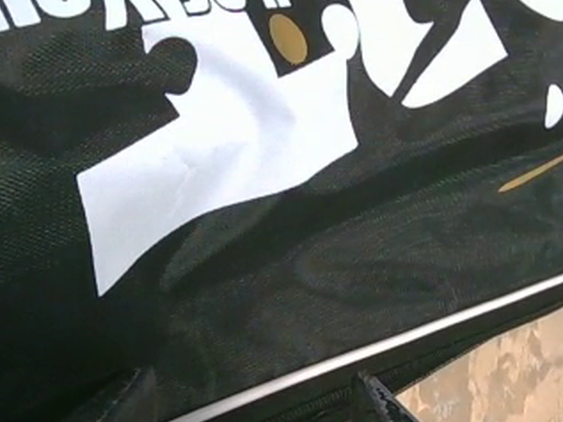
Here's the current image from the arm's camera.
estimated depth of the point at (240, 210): 14.7 cm
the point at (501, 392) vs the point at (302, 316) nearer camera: The point at (302, 316)
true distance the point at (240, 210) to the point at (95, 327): 4.1 cm
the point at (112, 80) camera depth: 12.1 cm
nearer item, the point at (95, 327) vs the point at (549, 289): The point at (95, 327)
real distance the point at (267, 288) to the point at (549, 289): 14.9 cm
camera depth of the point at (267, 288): 15.9 cm
